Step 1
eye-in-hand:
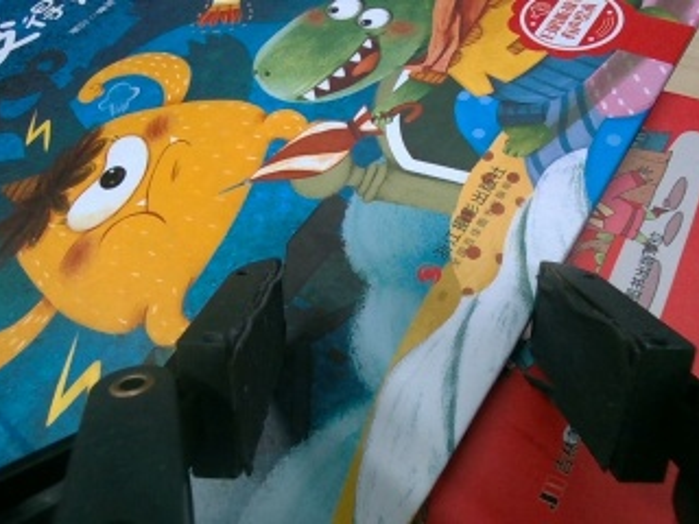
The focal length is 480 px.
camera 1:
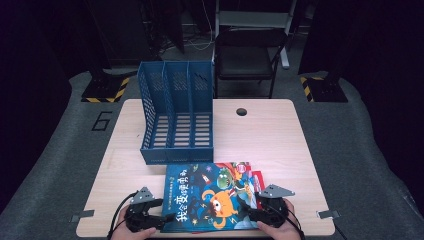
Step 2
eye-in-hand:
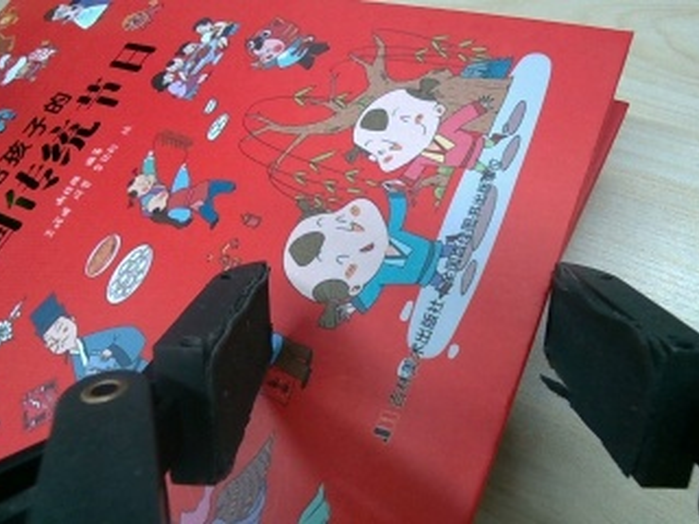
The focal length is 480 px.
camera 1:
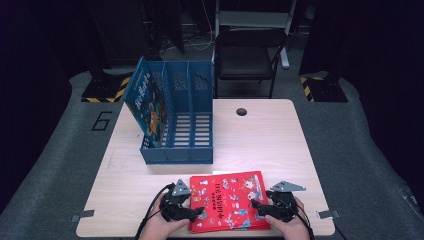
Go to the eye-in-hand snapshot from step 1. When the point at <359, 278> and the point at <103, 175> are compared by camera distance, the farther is the point at <103, 175>.
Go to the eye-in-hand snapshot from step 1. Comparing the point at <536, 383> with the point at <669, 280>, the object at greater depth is the point at <669, 280>.
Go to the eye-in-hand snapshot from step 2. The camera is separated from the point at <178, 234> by 130 mm.
